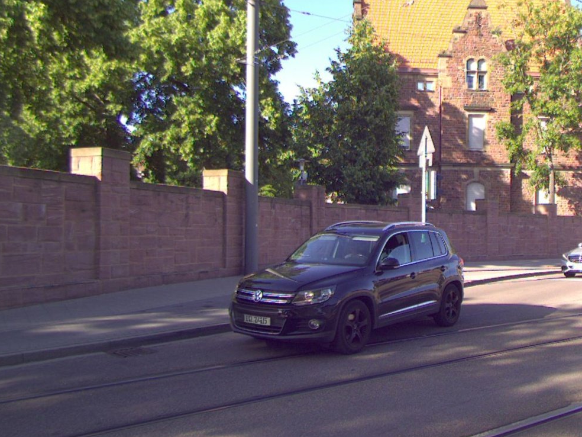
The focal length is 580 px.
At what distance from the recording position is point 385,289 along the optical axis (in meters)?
7.91

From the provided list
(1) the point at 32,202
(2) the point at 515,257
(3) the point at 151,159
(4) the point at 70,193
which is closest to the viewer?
(1) the point at 32,202

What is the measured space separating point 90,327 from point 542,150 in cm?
3326

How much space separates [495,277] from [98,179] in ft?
37.5

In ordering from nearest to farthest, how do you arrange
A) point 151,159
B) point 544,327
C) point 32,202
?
point 544,327 < point 32,202 < point 151,159

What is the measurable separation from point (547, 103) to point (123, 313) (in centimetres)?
3131

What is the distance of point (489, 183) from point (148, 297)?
112 feet

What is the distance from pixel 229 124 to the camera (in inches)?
1272

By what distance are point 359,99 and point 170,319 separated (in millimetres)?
18919

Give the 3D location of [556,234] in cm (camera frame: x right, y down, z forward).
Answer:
(1370, 76, 2842)

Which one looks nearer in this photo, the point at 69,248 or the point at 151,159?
the point at 69,248

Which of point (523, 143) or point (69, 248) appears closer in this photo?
point (69, 248)

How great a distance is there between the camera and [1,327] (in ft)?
27.9

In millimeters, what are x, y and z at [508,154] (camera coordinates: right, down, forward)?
(16004, -4580, 41067)

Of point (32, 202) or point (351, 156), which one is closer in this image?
point (32, 202)

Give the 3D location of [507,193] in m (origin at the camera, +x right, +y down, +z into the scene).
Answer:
(15.92, -1.76, 41.03)

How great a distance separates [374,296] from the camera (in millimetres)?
7716

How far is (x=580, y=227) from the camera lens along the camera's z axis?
1167 inches

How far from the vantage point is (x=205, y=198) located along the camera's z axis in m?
14.9

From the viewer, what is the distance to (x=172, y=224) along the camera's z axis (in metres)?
13.8

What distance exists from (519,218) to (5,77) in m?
21.2

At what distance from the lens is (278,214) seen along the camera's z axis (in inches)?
710

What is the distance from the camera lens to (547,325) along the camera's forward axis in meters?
8.70
